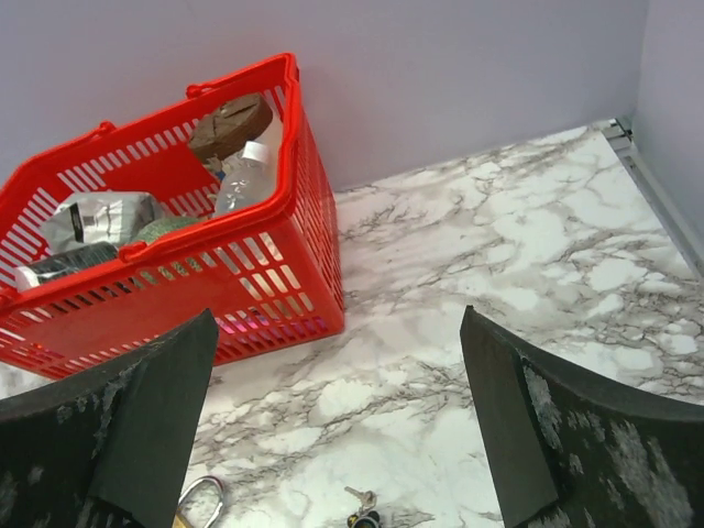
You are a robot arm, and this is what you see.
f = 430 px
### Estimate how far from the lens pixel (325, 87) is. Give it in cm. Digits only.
61.0

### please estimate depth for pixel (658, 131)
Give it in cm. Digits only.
55.8

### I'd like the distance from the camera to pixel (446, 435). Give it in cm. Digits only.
42.4

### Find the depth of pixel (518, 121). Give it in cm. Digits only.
64.4

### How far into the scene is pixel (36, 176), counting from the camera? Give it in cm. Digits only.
62.5

